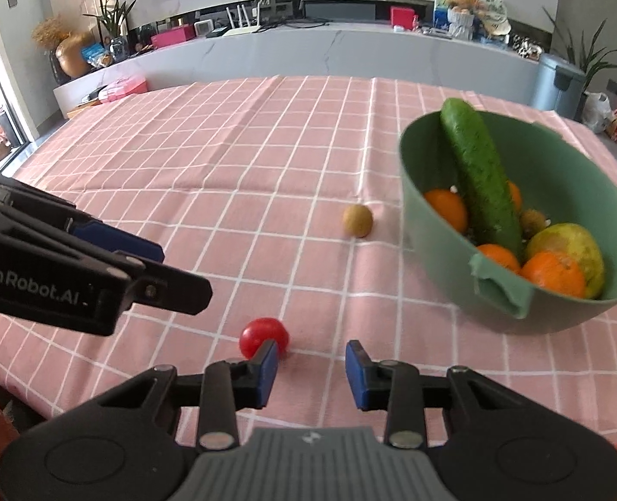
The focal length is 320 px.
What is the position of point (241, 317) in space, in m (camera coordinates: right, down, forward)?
(-0.045, 0.045, 0.212)

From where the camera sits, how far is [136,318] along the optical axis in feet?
0.701

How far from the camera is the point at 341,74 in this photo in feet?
5.014

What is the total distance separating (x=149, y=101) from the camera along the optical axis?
21.26 inches

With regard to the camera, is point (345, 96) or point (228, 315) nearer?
point (228, 315)

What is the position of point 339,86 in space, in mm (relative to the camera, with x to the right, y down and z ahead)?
(49, -266, 475)

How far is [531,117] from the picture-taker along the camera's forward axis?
41.6cm

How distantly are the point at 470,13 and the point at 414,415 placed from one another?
190.4 centimetres

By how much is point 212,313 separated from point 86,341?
11.0 centimetres

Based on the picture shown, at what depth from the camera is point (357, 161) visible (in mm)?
324

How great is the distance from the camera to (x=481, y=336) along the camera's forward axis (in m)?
0.187

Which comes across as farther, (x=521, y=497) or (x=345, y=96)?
(x=345, y=96)

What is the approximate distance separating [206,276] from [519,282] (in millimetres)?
207

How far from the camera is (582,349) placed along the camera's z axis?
0.167 meters

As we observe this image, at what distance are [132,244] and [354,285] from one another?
0.481ft

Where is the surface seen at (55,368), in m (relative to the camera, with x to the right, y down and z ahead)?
(-0.203, 0.090, 0.185)

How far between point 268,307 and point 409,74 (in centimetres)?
165.1

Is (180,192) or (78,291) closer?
(78,291)

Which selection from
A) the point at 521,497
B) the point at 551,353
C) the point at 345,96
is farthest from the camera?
the point at 345,96

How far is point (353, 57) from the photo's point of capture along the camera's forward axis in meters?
1.442

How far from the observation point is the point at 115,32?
60.31 inches

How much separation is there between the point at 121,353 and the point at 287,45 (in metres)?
1.700

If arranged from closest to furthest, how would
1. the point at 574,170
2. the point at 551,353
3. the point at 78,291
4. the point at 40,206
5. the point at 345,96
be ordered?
the point at 78,291 < the point at 40,206 < the point at 551,353 < the point at 574,170 < the point at 345,96
